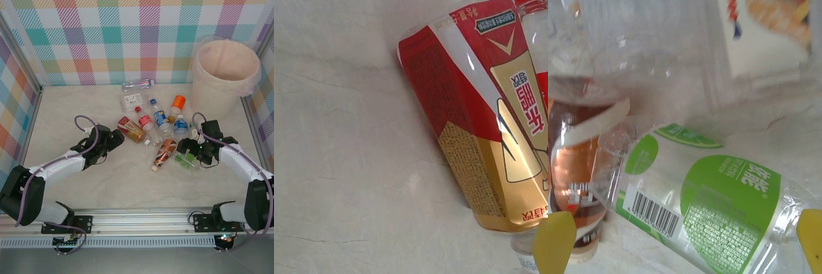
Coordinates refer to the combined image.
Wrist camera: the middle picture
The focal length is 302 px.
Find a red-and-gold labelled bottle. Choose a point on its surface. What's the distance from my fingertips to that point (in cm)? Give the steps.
Where the fingertips would meet: at (383, 237), depth ~ 9.3 cm
Red-and-gold labelled bottle: at (492, 115), depth ~ 16.4 cm
Forward = object depth - fingertip depth = 16.4 - 9.3 = 7.1 cm
Right of the fingertips ~ 6.0 cm
Down from the fingertips ~ -4.0 cm
Straight-line distance = sqrt(forward**2 + right**2 + down**2) = sqrt(7.1**2 + 6.0**2 + (-4.0)**2) = 10.1 cm
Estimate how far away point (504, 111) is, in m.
0.164
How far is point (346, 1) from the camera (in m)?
0.195
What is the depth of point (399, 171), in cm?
19.8
